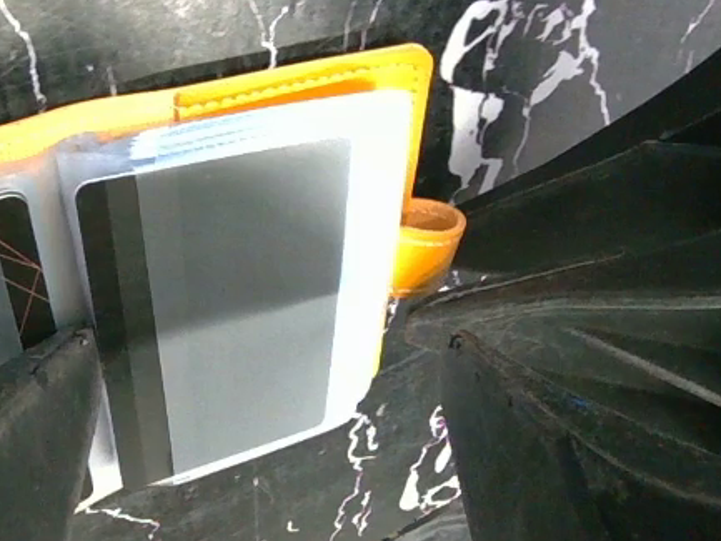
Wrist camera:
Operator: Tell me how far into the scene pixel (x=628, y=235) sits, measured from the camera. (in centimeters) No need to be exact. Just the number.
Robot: 18
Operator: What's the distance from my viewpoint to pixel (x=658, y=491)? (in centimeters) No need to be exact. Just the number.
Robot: 7
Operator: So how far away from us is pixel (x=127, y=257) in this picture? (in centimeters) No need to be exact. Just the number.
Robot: 13
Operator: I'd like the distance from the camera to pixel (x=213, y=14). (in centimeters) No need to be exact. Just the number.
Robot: 13
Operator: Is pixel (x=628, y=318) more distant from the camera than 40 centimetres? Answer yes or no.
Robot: No
